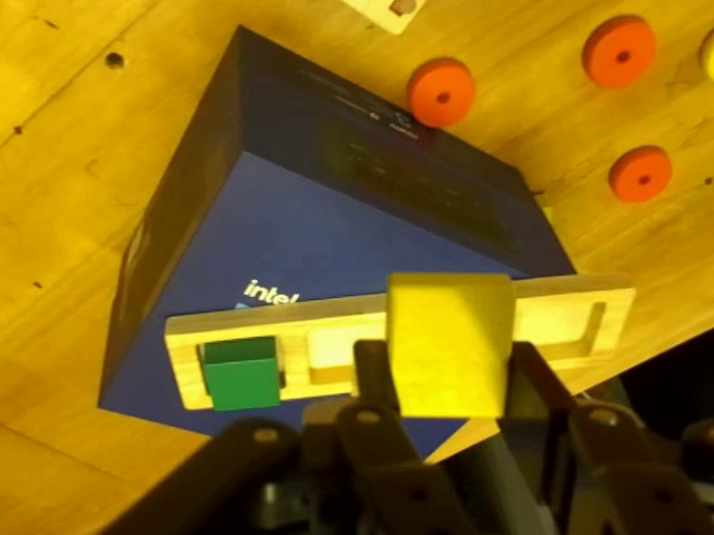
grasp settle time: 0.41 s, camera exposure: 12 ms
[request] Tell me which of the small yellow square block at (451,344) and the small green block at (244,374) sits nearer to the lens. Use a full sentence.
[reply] The nearer to the camera, of the small yellow square block at (451,344) and the small green block at (244,374), is the small yellow square block.
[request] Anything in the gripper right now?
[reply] Yes, it's holding a yellow block between its fingers.
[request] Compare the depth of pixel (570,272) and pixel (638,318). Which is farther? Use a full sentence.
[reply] Of pixel (570,272) and pixel (638,318), the one farther from the camera is pixel (638,318).
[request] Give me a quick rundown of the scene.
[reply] A dark blue Intel box sits on a wooden surface, with a wooden tray of square recesses over it and a green block in one end. The gripper has a yellow block above the tray. A few orange-red discs with centre holes lie on the surface nearby.
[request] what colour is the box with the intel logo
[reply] Dark blue
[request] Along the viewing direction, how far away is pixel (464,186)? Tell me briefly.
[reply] The camera is separated from pixel (464,186) by 368 mm.
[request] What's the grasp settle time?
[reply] 0.41 s
